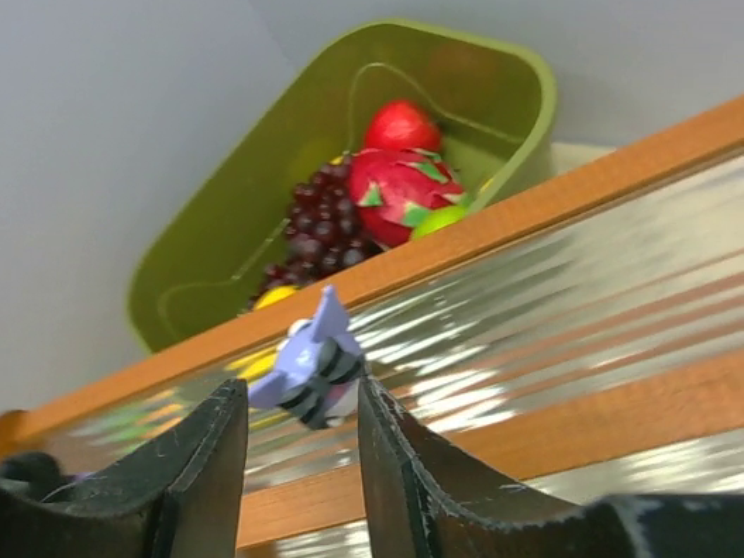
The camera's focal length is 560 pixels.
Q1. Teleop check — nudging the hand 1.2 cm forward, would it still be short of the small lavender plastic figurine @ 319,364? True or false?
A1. True.

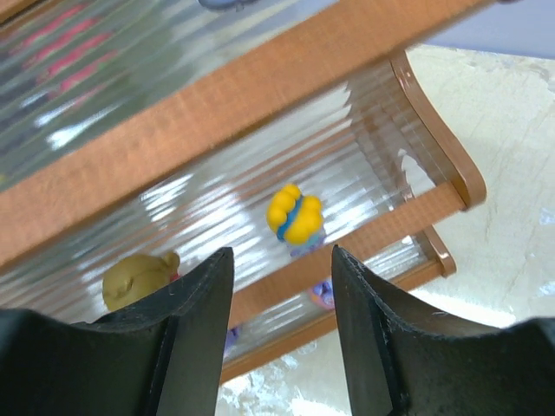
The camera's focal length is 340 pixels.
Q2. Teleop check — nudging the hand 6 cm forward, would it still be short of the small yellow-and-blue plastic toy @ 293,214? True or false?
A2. False.

